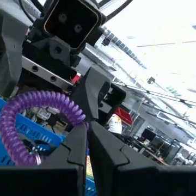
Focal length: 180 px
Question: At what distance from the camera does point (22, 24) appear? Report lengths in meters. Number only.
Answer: 0.130

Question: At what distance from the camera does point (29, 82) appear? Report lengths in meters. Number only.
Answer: 0.170

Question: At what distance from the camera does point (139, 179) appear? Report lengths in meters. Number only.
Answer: 0.045

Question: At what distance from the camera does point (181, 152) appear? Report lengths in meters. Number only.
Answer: 5.067

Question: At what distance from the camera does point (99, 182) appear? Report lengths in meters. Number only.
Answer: 0.079

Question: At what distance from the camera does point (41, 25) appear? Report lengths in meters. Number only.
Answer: 0.171

